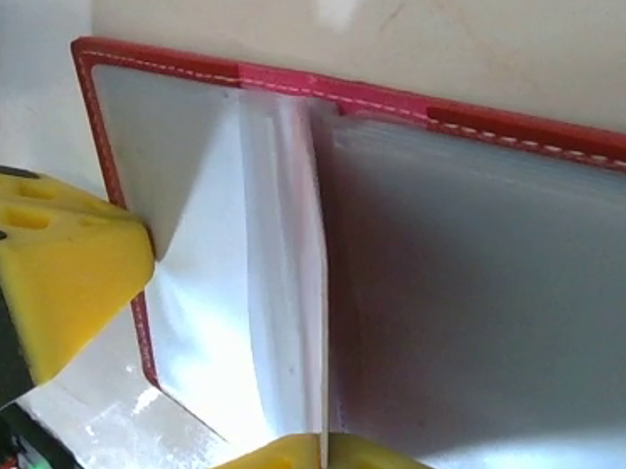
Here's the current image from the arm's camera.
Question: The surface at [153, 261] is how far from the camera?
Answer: 0.169 m

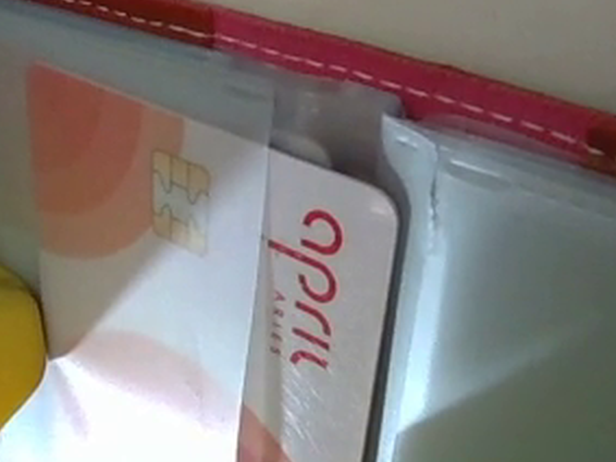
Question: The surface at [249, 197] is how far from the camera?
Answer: 0.094 m

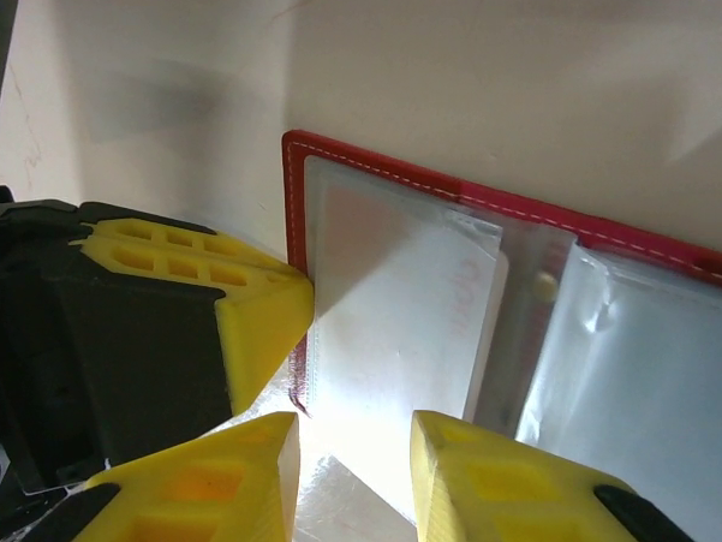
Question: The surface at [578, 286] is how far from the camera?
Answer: 0.088 m

